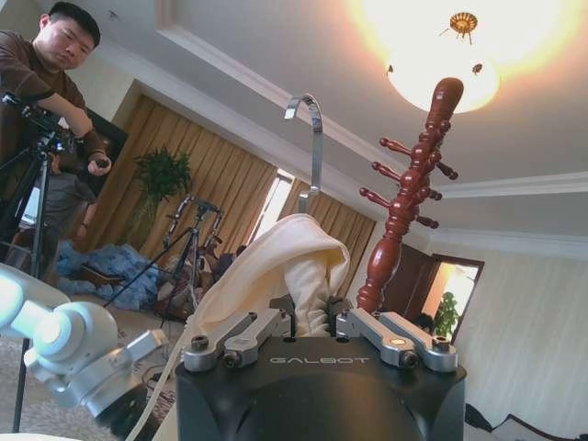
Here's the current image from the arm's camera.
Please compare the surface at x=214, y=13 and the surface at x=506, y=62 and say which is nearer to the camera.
The surface at x=506, y=62.
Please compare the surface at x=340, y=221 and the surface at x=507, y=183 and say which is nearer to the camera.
The surface at x=507, y=183.
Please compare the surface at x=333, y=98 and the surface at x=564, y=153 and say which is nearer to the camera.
The surface at x=564, y=153.
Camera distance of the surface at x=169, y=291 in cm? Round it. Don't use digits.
Three hundred seventy-two centimetres.
